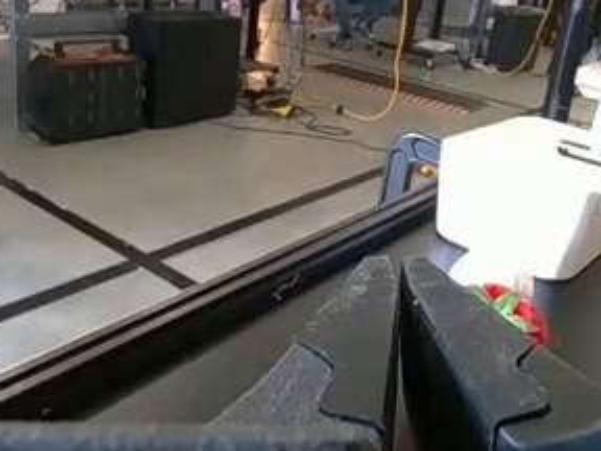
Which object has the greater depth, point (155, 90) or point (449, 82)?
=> point (449, 82)
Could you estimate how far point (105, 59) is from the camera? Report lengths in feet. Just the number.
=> 10.9
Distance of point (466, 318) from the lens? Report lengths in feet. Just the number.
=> 0.3
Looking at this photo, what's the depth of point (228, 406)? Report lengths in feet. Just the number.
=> 1.2
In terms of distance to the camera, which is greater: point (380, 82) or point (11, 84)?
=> point (380, 82)
